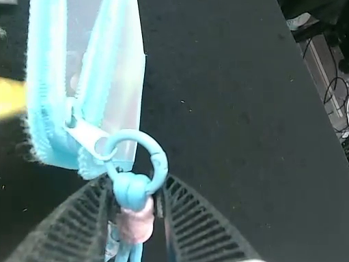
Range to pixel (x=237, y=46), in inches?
About 15.8 inches from the camera.

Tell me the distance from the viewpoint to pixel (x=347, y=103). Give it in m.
It's roughly 1.556 meters from the lens.

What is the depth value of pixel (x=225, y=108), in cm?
It's 38.0 centimeters away.

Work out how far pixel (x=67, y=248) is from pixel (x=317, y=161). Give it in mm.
It comes to 409 millimeters.

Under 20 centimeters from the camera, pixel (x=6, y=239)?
no

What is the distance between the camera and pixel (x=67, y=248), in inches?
It's roughly 3.4 inches from the lens.

